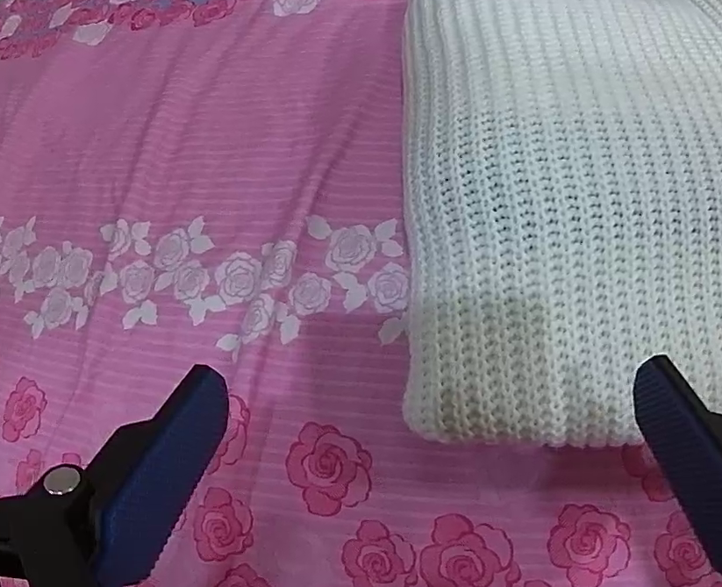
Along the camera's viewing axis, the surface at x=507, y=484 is 8.0 inches out.
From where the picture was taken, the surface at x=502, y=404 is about 6.6 inches away.
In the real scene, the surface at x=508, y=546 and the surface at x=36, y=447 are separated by 9.3 inches, point to point.
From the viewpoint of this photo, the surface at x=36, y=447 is 9.6 inches away.
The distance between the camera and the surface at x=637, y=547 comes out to 7.1 inches.
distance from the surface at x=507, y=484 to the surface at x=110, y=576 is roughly 6.6 inches
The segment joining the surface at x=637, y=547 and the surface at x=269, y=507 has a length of 5.9 inches.
